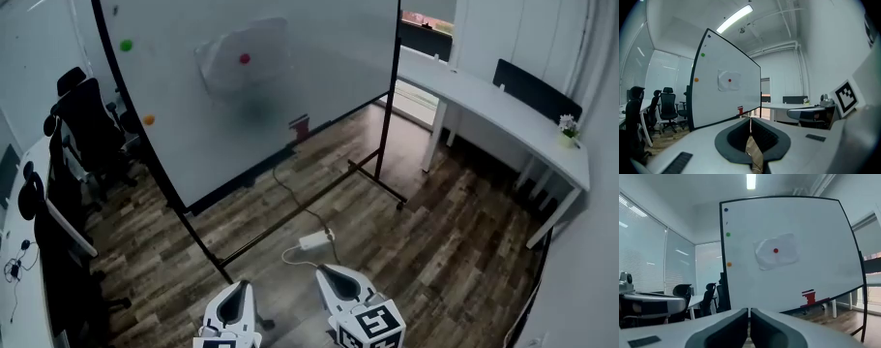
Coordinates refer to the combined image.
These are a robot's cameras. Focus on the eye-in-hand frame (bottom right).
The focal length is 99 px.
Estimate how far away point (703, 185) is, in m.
2.282
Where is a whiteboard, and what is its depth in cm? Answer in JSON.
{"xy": [819, 269], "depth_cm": 62.8}
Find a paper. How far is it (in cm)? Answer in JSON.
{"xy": [781, 256], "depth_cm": 64.9}
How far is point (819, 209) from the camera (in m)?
0.719
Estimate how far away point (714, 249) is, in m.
3.134
